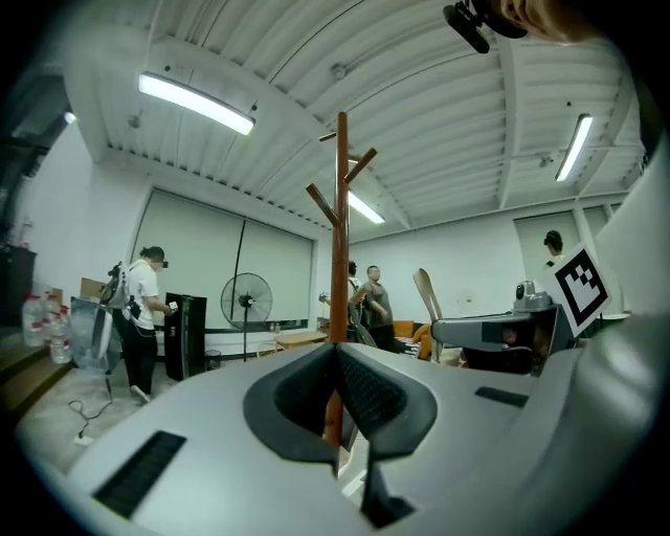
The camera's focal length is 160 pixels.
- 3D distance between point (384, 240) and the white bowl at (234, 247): not in this picture
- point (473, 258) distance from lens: 2.84 m
